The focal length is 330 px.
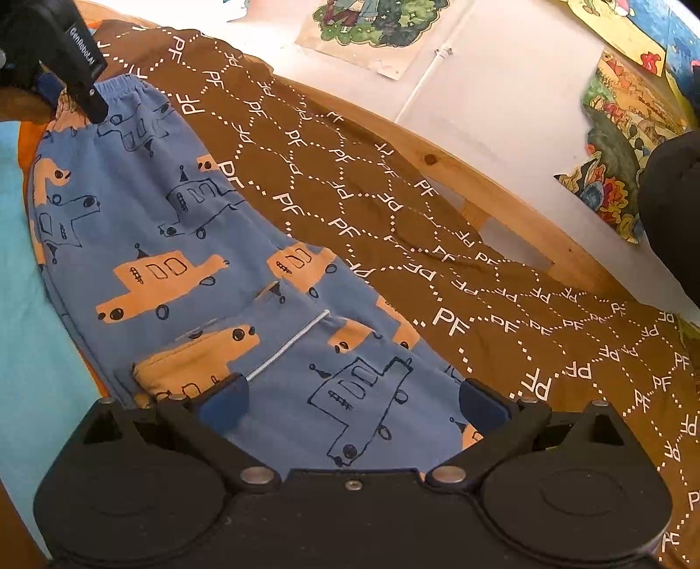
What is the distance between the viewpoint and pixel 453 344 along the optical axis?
0.859ft

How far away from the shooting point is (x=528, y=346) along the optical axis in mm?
281

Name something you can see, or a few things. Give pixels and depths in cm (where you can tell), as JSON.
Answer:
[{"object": "brown patterned bedspread", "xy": [437, 263]}, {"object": "white wall", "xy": [502, 96], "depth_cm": 47.3}]

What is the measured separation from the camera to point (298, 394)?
157mm

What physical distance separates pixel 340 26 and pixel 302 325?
66.1 centimetres

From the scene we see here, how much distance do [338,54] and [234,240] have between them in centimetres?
54.1

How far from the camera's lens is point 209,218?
227 mm

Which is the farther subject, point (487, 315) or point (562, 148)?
point (562, 148)

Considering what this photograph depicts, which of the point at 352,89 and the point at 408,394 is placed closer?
the point at 408,394

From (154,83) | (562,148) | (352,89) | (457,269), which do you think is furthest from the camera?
(352,89)

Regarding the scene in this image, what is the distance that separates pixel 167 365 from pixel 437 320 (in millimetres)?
214

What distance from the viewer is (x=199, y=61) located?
0.284 metres

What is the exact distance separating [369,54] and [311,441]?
26.35 inches

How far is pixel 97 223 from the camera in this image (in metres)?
0.160

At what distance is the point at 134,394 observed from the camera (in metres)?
0.107

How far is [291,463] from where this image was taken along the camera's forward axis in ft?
0.388

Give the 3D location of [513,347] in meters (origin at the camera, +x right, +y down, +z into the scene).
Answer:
(0.146, 0.040, 0.275)

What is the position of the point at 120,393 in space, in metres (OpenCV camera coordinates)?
(-0.095, 0.036, 0.104)
